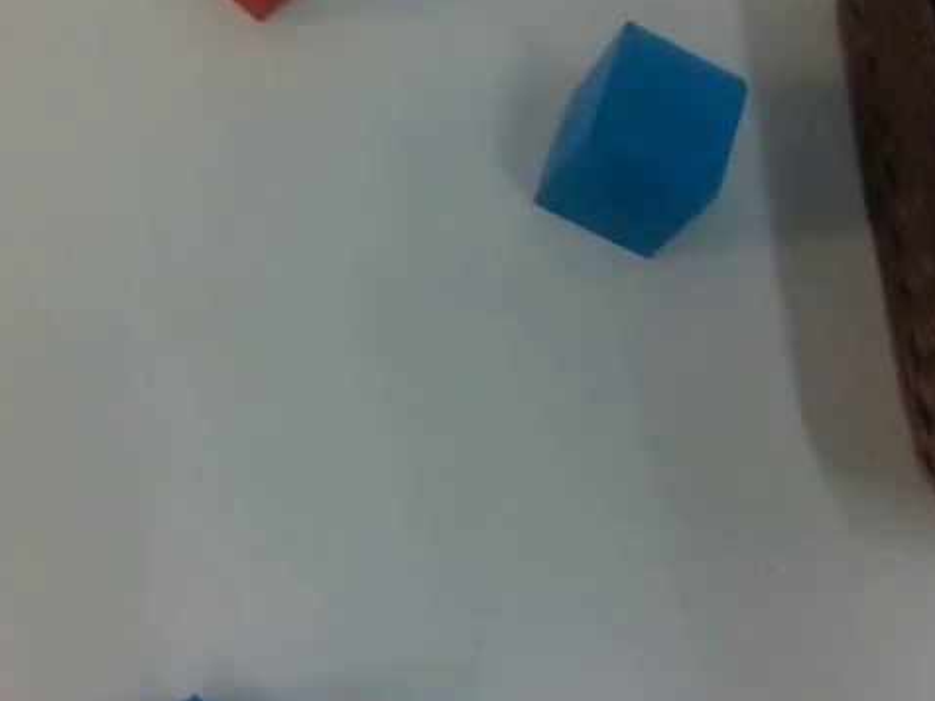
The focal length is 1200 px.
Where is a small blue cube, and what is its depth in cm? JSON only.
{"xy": [640, 158], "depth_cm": 40.0}
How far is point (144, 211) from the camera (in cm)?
39.8
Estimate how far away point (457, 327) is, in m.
0.42
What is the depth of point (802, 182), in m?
0.48
